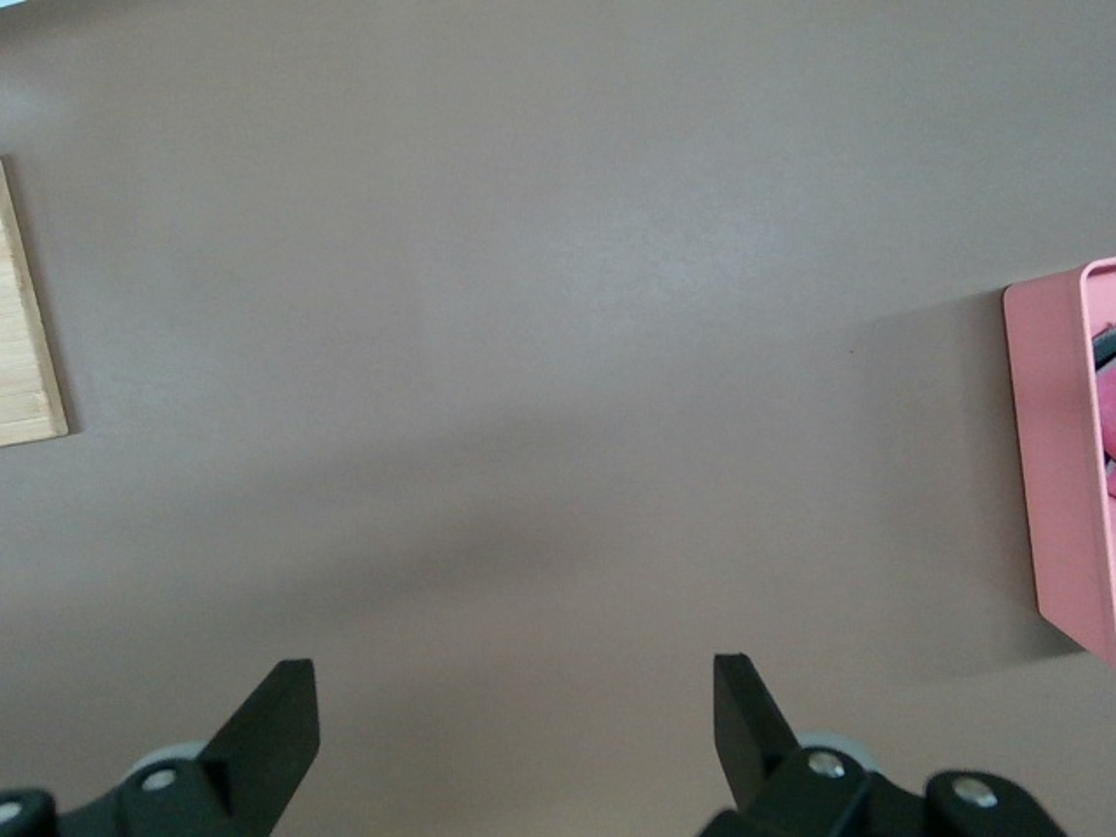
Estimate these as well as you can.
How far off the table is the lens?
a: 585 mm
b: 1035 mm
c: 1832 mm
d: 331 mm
a: 585 mm

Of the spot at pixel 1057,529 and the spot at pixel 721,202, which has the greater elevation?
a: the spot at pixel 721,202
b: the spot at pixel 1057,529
b: the spot at pixel 1057,529

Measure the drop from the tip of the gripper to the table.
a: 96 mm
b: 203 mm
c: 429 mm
c: 429 mm

